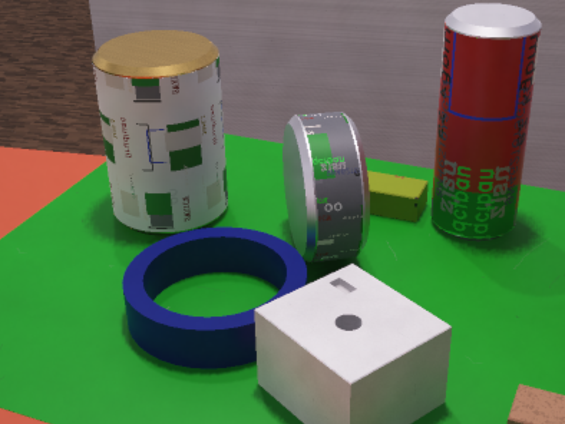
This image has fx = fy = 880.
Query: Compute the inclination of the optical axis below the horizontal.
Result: About 30 degrees
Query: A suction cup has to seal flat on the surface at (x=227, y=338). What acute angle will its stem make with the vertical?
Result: About 90 degrees
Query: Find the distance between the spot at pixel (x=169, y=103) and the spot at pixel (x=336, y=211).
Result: About 116 mm
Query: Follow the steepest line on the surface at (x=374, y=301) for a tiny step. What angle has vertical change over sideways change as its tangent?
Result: About 0 degrees
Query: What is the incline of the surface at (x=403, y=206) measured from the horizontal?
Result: About 90 degrees
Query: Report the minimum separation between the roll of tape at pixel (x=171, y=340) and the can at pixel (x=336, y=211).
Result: About 5 mm
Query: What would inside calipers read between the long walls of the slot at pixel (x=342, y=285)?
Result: About 7 mm
